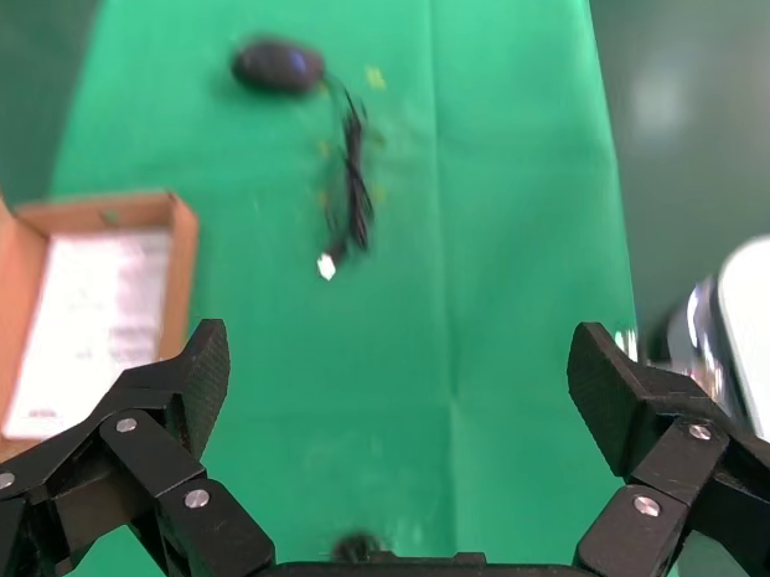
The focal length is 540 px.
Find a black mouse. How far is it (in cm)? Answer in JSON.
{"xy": [278, 65], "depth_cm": 54.2}
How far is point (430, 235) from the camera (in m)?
0.474
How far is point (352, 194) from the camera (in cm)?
50.0
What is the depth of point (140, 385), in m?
0.124
